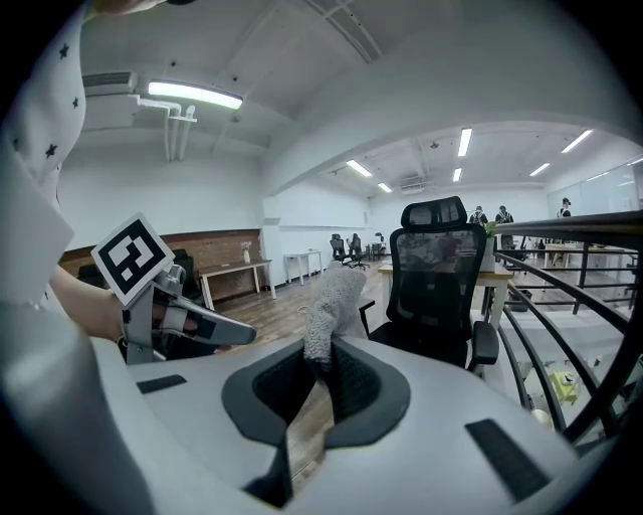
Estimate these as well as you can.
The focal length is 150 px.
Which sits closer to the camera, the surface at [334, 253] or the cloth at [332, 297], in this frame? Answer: cloth at [332, 297]
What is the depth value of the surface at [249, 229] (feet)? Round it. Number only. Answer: 10
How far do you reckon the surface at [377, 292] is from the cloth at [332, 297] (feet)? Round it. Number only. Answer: 9
